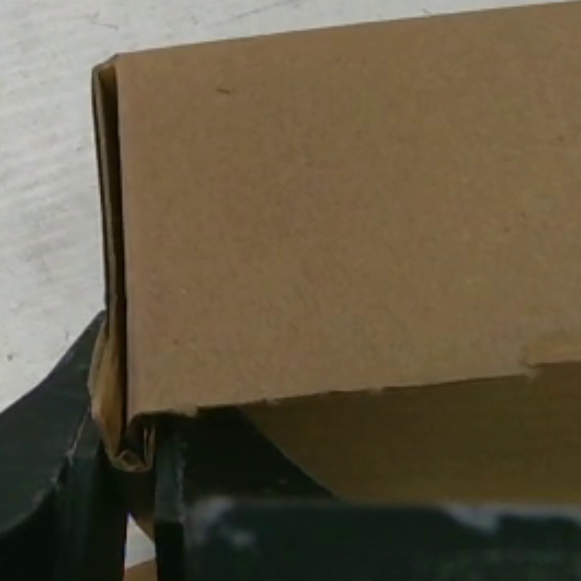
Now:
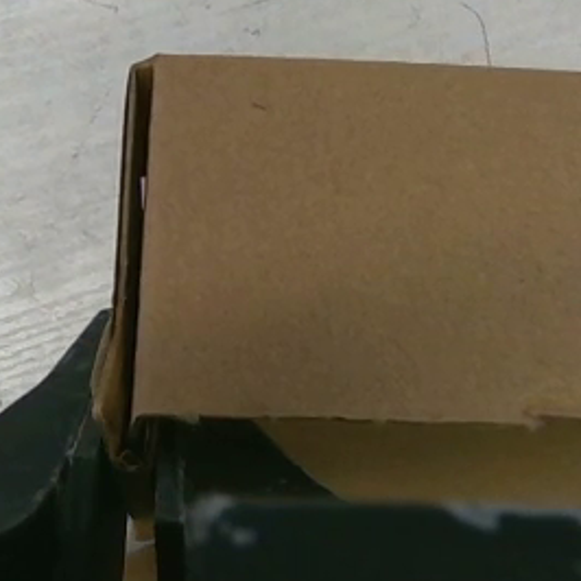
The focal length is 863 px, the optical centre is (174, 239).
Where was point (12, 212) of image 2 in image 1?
[25, 197]
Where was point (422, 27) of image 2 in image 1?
hidden
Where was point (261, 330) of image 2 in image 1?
moved
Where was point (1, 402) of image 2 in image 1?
[12, 357]
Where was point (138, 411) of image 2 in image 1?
on the gripper
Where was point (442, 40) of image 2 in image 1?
hidden
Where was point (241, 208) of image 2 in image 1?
moved
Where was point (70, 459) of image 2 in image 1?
on the gripper
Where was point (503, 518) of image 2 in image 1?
on the gripper
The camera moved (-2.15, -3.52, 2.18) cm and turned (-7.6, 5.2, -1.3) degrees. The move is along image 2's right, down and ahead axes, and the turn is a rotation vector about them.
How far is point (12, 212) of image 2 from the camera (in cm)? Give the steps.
In image 1: (25, 197)
Lens distortion: small
Corrected for the turn = (25, 197) rotated by (7.6, -5.2, 1.3) degrees = (-58, 74)
Disparity in y = 74 - 212 = -138 px
Pixels from centre = 74 - 239 = -165 px
Depth = (focal length × move down - pixels from centre × move ahead) / disparity = (863 × (-3.52) - (-165) × 2.18) / (-138) = (-3037.76 - (-359.7)) / (-138) = -2678.06 / (-138) = 19.4 cm
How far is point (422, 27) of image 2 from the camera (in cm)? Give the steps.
In image 1: hidden, so can't triangulate
Estimated depth ≈ 20.8 cm
